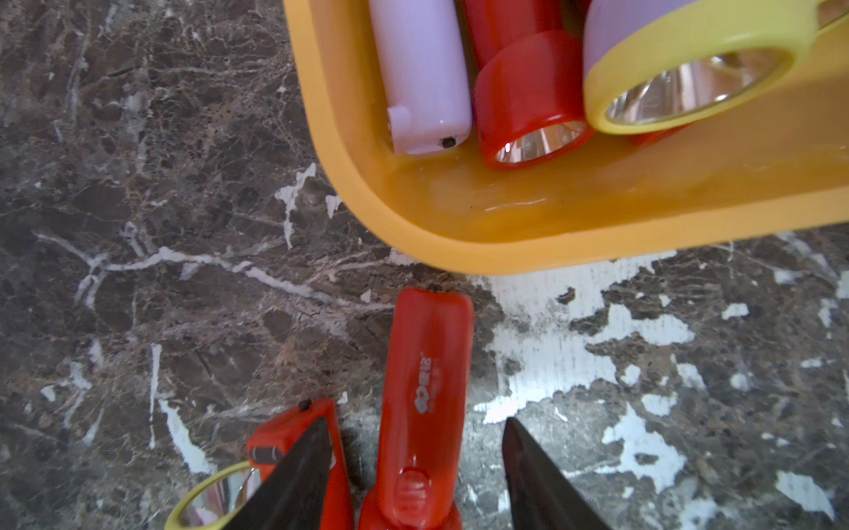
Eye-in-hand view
**How far must you still advance to be level with the red flashlight at <426, 368>?
1. 10 millimeters
2. 22 millimeters
3. 5 millimeters
4. 2 millimeters**
2

**Side of the yellow tray at <459, 256> with respect to the end effector: left or right?
1. right
2. left**
1

**how much do we shift the wrist sideways to center the fingers on the red flashlight at <426, 368>
Use millimeters.**
4 millimeters right.

